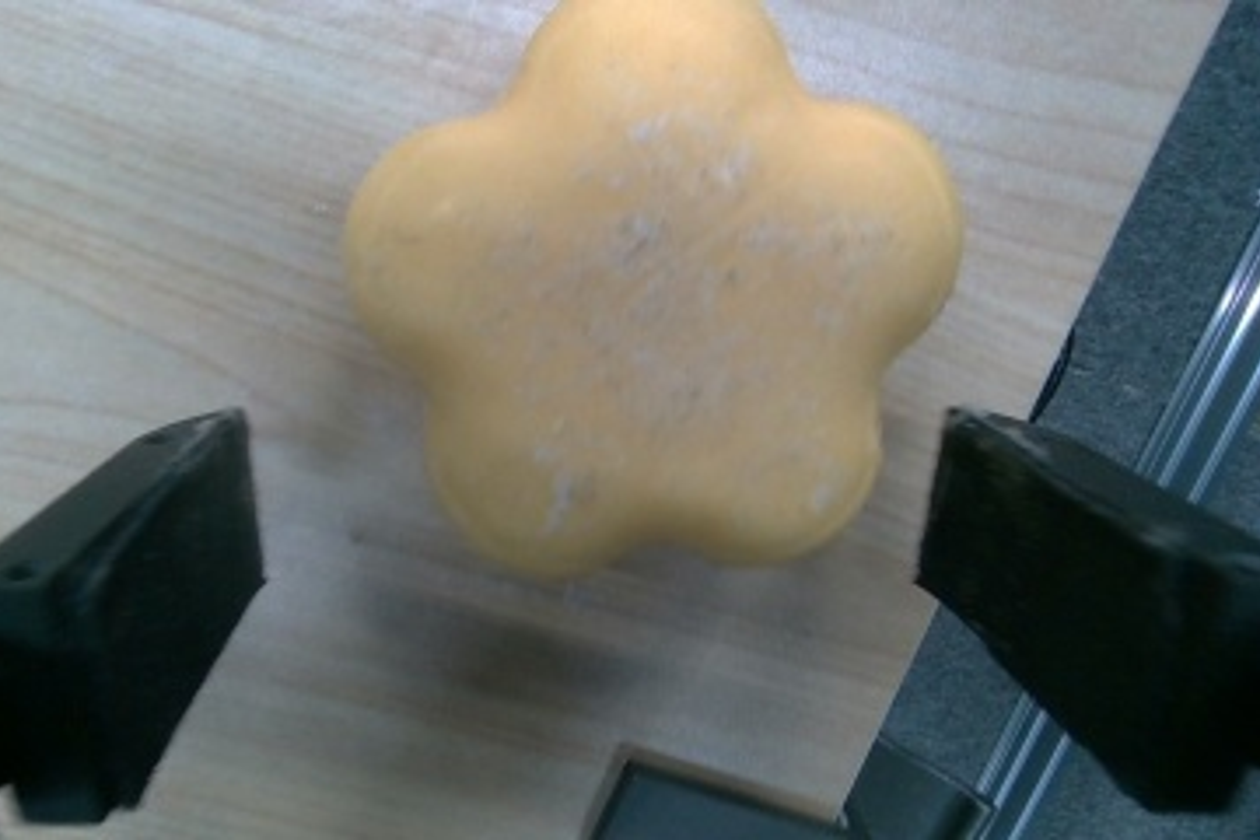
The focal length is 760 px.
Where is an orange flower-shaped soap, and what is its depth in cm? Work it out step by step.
Pixel: (656, 292)
Endpoints: (439, 494), (879, 109)
Apparent span = sqrt((879 - 439)**2 + (494 - 109)**2) = 585 px
Physical span ~ 5.3 cm
Distance from the camera = focal length * physical span / apparent span = 760 * 5.3 / 585 = 6.9 cm
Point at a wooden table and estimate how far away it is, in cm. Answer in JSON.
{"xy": [19, 225], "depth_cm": 10.2}
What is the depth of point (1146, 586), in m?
0.06
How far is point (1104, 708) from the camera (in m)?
0.07
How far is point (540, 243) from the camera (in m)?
0.07
